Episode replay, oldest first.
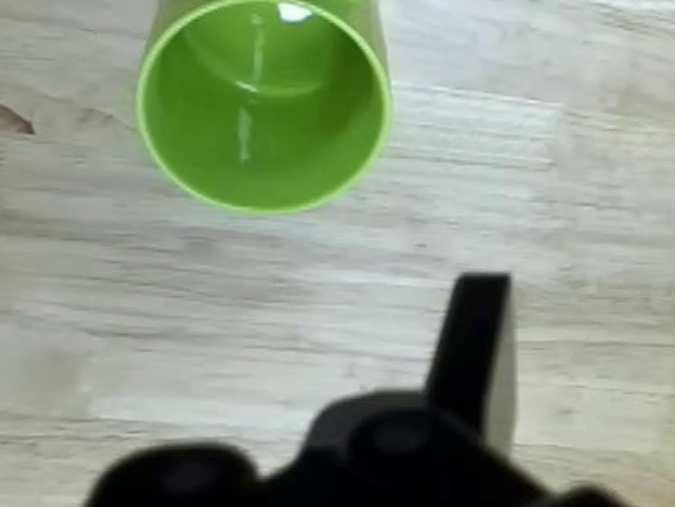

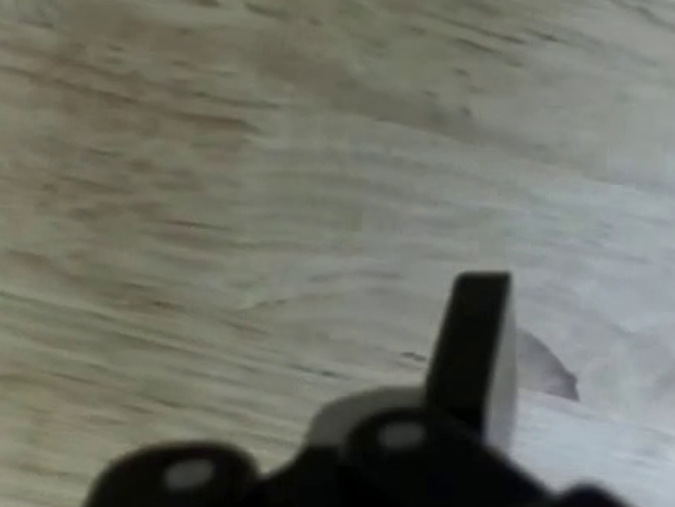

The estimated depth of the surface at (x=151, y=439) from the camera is 292 mm.
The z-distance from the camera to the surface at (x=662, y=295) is 255 mm.
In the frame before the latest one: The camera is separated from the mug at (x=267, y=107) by 507 mm.
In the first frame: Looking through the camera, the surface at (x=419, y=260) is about 582 mm away.
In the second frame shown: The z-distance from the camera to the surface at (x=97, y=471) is 298 mm.
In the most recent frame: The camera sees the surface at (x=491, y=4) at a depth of 244 mm.
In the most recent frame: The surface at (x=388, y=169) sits 260 mm from the camera.
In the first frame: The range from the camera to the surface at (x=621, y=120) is 539 mm.
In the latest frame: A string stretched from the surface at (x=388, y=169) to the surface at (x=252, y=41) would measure 38 mm.
